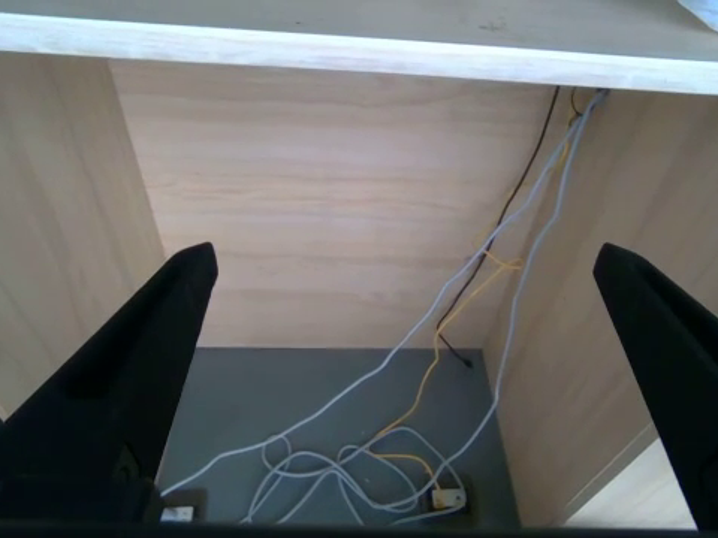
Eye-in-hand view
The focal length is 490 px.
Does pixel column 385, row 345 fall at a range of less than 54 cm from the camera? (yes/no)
no
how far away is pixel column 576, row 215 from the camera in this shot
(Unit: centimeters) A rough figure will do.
87 cm or so.
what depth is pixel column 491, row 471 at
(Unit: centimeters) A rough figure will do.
Looks like 113 cm.
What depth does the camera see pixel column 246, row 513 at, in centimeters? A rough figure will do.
Approximately 106 cm.
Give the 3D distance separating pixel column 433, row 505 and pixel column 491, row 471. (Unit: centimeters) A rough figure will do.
16 cm or so.
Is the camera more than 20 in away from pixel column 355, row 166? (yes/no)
yes
